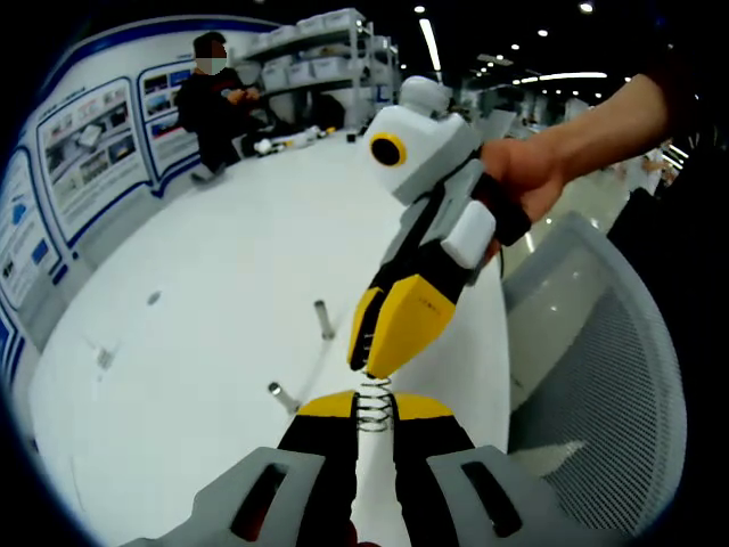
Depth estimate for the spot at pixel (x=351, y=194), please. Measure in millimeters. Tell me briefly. The distance from the camera to the spot at pixel (x=351, y=194) is 587 mm.
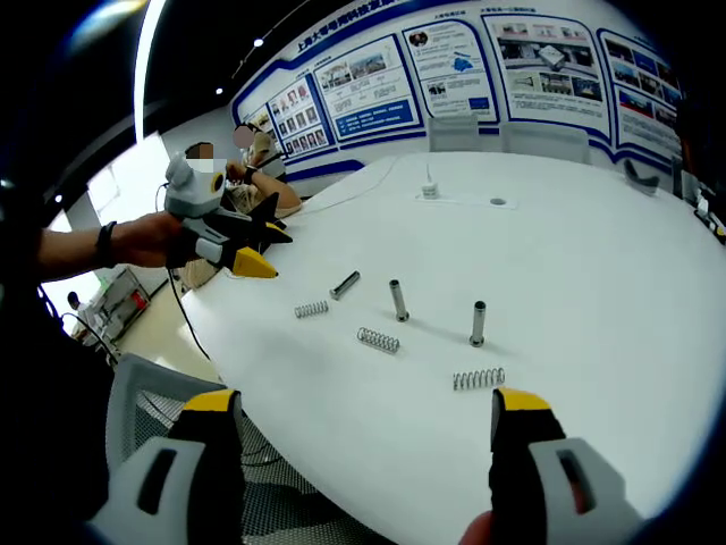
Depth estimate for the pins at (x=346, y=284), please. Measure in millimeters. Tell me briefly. The distance from the camera to the pins at (x=346, y=284) is 373 mm.
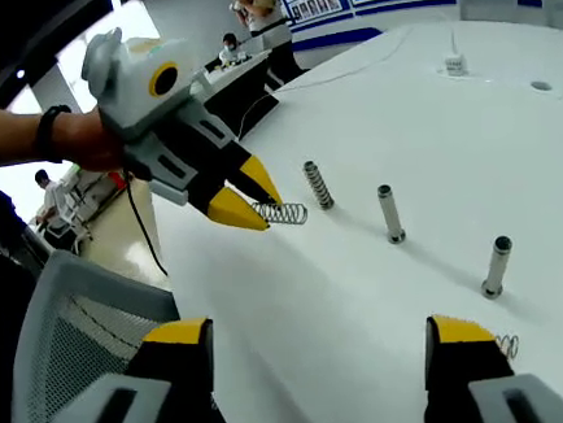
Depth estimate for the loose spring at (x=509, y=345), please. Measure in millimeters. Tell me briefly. The distance from the camera to the loose spring at (x=509, y=345) is 116 mm.
